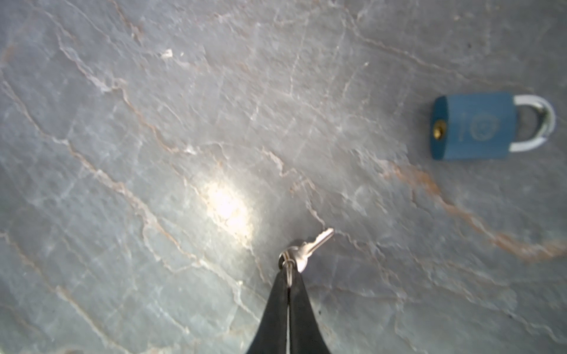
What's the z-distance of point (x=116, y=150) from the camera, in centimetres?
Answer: 10.3 centimetres
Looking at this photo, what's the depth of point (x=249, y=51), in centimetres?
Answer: 9.2 centimetres
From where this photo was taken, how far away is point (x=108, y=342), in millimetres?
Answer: 115 millimetres
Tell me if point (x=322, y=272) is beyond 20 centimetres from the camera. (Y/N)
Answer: N
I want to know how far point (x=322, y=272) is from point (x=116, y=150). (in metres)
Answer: 0.120 metres
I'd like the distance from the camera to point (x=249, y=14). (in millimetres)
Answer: 90 millimetres
